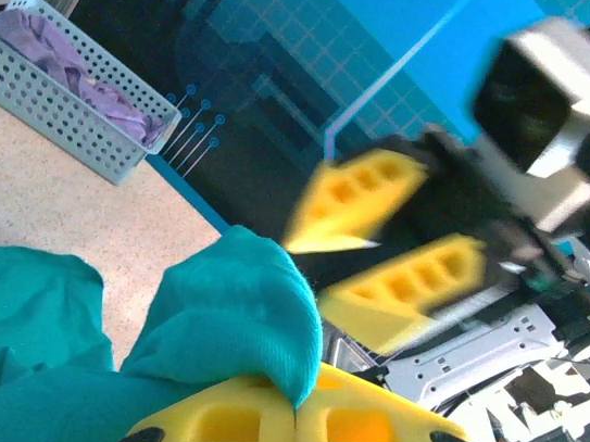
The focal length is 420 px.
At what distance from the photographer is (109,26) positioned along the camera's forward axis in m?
0.744

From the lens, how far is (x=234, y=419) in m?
0.071

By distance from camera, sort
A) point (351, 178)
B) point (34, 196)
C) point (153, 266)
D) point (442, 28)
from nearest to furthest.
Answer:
1. point (351, 178)
2. point (34, 196)
3. point (153, 266)
4. point (442, 28)

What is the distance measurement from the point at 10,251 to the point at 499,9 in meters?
0.707

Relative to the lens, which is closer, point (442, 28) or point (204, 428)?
point (204, 428)

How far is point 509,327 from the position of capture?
1.512 feet

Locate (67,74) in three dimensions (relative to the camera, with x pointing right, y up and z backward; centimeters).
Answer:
(-29.7, 19.2, -54.9)

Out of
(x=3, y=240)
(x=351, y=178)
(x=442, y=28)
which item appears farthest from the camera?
(x=442, y=28)

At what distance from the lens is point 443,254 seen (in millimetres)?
165

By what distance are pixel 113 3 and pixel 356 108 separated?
0.460 metres

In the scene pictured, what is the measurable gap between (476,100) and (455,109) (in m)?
0.552

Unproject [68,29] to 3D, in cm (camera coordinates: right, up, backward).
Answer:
(-36.7, 31.0, -68.1)

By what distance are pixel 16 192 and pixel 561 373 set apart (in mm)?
1343

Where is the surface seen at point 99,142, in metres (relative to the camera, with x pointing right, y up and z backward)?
(-0.271, 0.109, -0.583)

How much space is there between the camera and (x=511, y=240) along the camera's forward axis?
17.0 cm

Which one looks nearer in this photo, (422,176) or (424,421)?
(424,421)

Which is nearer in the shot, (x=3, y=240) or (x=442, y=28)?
(x=3, y=240)

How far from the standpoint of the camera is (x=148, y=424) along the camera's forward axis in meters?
0.064

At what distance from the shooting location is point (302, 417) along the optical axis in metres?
0.066

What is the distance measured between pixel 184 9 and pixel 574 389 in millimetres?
1350

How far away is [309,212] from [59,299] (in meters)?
0.357

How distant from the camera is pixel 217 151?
77.4 cm

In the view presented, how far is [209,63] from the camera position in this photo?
28.74 inches
